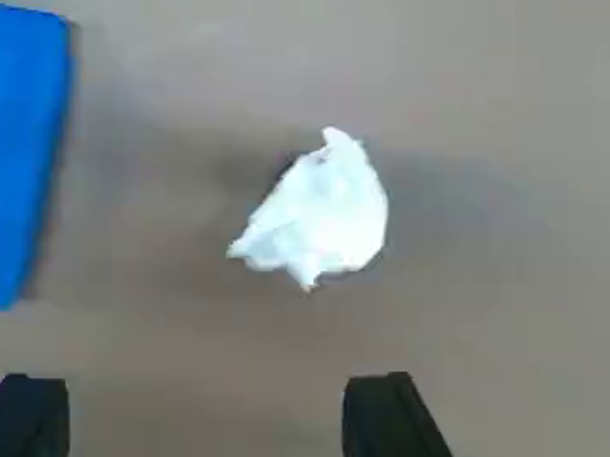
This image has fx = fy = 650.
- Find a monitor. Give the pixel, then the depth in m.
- I don't see the monitor anywhere in the frame.
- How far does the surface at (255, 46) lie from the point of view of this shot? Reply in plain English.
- The camera is 0.401 metres from the surface at (255, 46).
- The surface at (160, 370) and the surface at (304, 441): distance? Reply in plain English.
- Around 0.113 metres, point to point.
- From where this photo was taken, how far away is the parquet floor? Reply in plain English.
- The camera can't see the parquet floor from here.
